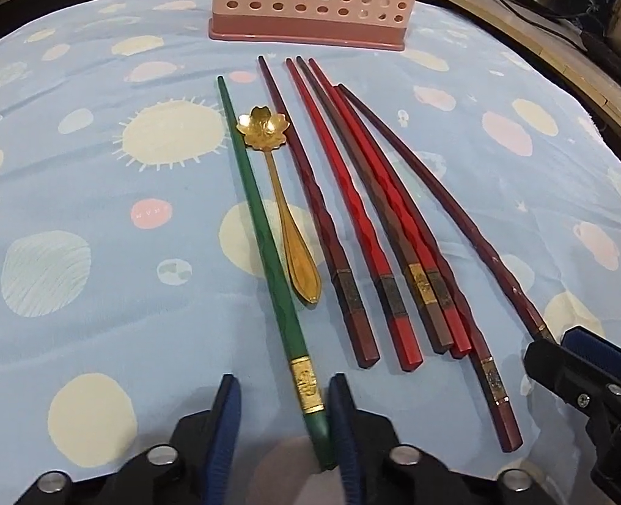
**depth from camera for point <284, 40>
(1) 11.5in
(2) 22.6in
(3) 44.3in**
(1)

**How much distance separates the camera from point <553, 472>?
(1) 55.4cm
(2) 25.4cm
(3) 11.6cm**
(3)

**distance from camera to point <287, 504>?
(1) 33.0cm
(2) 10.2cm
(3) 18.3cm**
(2)

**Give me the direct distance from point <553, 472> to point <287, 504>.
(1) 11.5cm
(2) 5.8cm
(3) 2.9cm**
(1)

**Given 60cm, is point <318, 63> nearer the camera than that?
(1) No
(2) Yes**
(2)

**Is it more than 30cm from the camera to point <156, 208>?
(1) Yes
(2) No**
(2)

